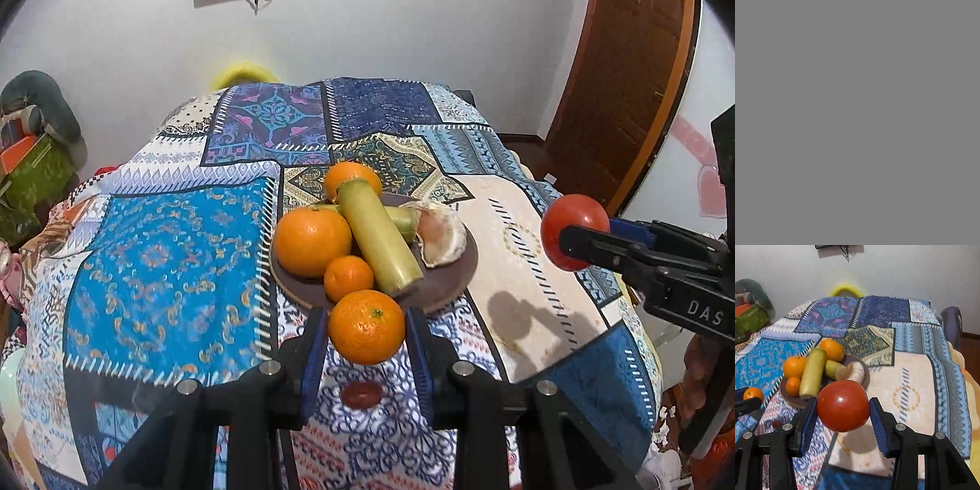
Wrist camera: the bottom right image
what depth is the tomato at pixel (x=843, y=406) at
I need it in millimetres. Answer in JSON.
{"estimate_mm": 101}

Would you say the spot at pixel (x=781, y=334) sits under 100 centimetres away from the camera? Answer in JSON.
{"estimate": true}

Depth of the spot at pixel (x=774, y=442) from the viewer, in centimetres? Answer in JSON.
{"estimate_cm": 5.7}

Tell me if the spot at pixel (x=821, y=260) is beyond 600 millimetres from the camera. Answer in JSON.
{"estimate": true}

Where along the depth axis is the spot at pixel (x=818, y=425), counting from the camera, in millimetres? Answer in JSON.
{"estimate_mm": 217}

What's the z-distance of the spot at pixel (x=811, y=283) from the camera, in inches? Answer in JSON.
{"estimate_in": 43.6}

